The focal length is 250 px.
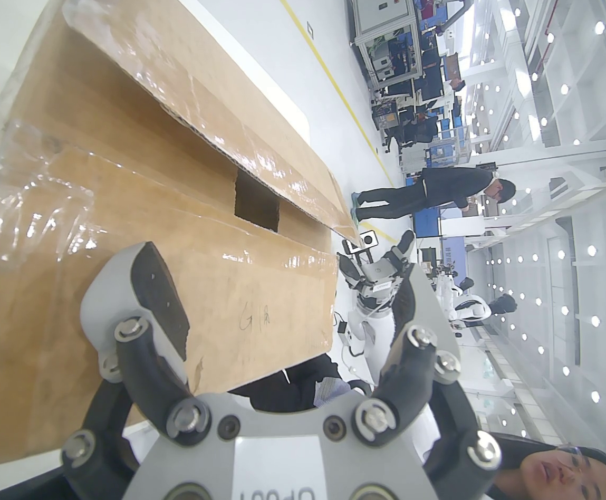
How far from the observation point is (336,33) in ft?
10.314

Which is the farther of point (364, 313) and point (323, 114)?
point (323, 114)

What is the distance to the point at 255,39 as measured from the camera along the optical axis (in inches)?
62.08

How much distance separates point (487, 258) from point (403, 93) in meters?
5.624

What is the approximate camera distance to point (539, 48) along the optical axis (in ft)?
17.162

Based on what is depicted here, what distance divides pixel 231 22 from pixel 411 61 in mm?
3999

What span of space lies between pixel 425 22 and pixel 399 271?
501.8cm

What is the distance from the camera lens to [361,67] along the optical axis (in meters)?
4.122

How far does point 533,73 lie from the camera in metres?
5.688

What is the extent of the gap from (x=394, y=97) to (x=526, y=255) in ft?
19.598

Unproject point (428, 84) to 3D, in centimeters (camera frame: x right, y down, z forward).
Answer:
(224.1, -294.0, 448.8)

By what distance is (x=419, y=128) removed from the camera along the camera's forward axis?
5849mm

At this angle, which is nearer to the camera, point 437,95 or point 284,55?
point 284,55

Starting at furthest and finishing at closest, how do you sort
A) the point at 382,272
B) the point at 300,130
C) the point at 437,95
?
the point at 437,95 → the point at 300,130 → the point at 382,272

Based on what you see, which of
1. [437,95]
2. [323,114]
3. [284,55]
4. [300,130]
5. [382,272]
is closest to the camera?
[382,272]

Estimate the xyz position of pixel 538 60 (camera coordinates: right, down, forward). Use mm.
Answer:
(5363, -4285, 5416)

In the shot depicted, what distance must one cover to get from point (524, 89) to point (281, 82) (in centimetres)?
733.7

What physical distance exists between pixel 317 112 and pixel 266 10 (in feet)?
2.951

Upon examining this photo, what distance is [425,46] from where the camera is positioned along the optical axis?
13.371ft

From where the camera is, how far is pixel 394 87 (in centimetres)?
461.9

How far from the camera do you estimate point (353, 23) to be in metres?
3.833

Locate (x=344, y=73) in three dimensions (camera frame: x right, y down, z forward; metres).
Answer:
(0.558, -2.350, 3.333)
